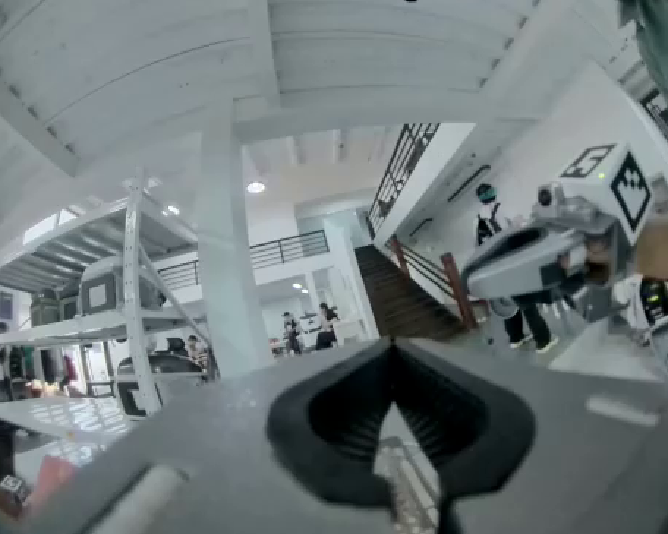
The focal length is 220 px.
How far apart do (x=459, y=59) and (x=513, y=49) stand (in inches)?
25.96

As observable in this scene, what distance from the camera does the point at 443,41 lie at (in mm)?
1122

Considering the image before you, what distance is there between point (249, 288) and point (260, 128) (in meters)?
1.258

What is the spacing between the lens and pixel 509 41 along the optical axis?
3.269 ft

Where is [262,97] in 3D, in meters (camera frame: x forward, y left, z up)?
(1.492, 0.644, 1.344)

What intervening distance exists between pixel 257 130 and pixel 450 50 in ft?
6.113

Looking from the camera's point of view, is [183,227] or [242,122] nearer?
[183,227]

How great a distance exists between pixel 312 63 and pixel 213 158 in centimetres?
103.8

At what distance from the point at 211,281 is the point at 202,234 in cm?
28.5

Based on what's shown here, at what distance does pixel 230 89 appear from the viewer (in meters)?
1.394

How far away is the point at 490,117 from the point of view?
1.801 metres

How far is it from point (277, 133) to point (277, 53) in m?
0.645

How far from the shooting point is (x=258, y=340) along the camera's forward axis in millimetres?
1250

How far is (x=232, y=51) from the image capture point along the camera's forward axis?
42.69 inches

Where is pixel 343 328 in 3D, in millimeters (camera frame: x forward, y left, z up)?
(4047, -154, -1124)

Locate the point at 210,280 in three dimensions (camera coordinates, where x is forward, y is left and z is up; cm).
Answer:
(121.5, 69.2, -8.7)

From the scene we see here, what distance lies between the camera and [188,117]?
147.4cm

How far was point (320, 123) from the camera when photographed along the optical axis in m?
1.659

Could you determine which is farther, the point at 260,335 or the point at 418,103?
the point at 418,103

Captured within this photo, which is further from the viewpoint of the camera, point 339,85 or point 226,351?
point 339,85

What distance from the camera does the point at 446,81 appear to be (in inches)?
60.43
